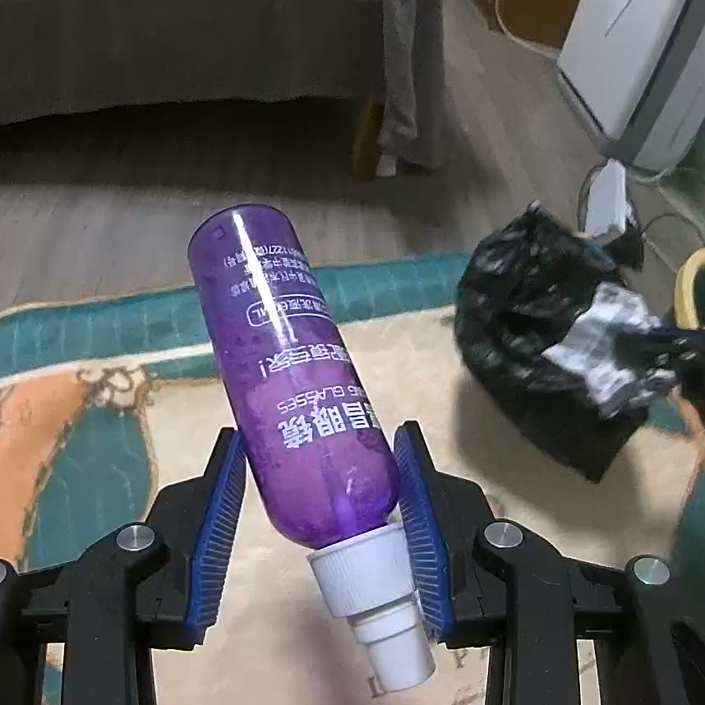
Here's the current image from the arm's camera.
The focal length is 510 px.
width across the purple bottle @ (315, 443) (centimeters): 3.0
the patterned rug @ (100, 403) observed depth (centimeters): 28.2
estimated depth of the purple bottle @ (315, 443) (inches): 4.0
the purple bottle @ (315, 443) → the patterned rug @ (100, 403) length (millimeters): 226
